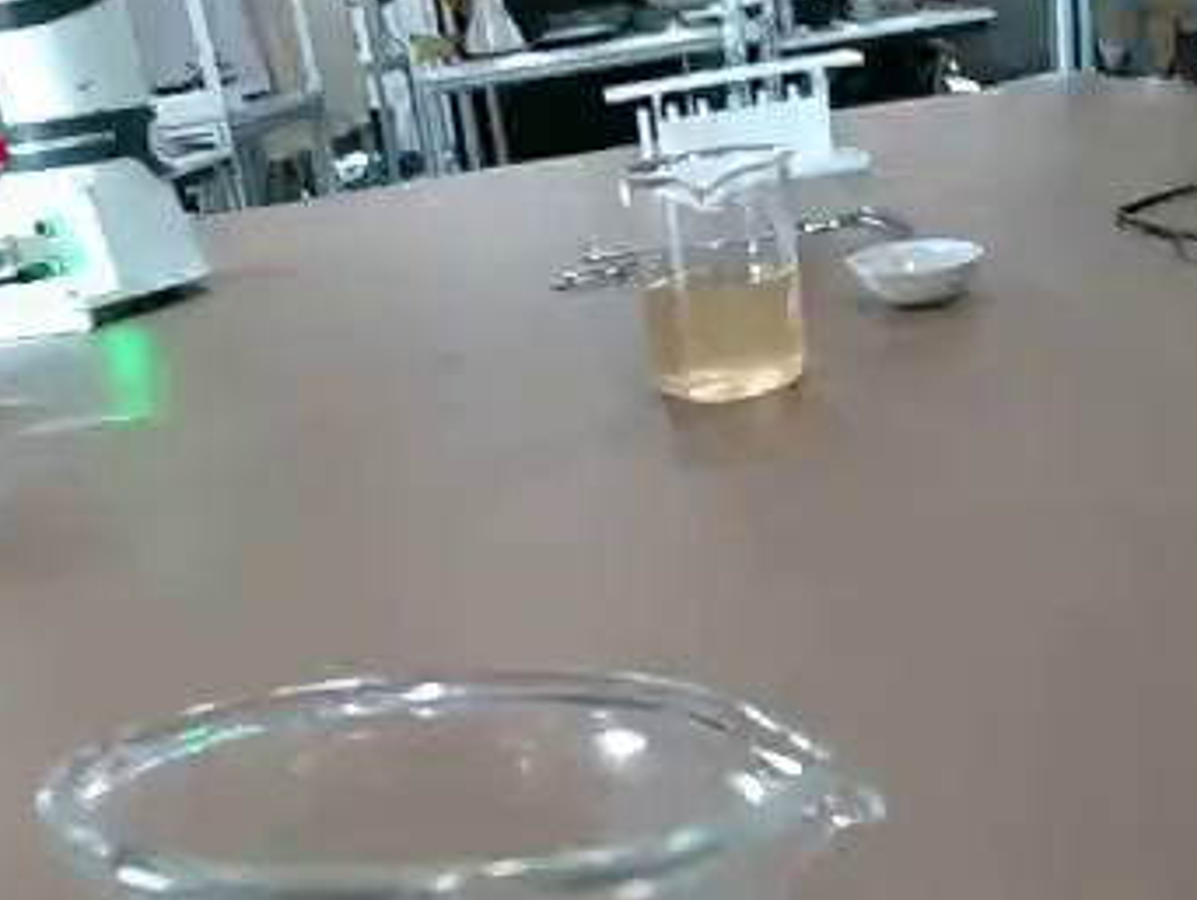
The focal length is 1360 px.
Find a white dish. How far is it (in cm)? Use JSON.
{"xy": [908, 271], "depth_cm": 68.6}
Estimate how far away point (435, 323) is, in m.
0.86
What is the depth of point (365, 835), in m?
0.14
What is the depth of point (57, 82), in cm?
101.1
